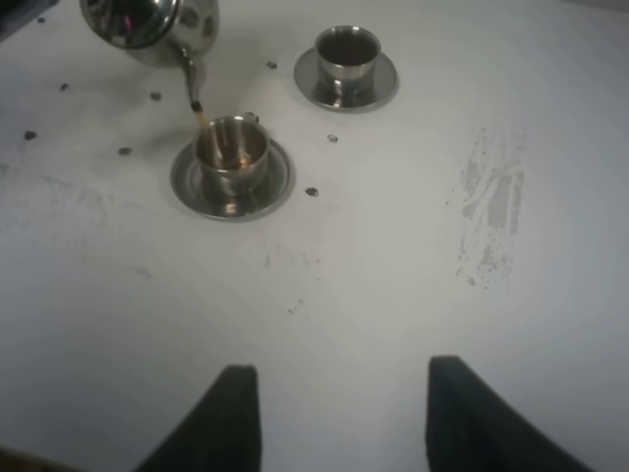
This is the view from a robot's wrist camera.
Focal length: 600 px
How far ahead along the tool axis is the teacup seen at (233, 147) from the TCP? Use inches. 14.5in
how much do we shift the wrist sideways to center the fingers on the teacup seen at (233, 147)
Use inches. left 2.3in
